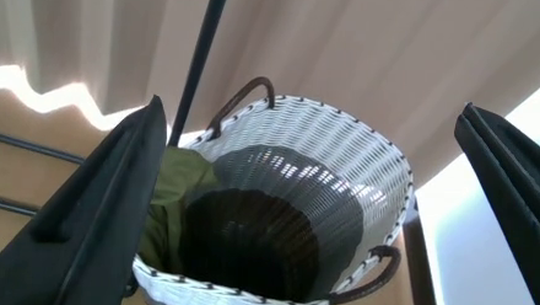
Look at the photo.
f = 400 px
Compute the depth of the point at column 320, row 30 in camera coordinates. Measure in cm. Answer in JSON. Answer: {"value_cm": 95}
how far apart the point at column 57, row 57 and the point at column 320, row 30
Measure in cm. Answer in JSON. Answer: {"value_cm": 64}
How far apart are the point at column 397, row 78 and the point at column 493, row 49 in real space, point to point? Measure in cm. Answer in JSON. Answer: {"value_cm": 22}
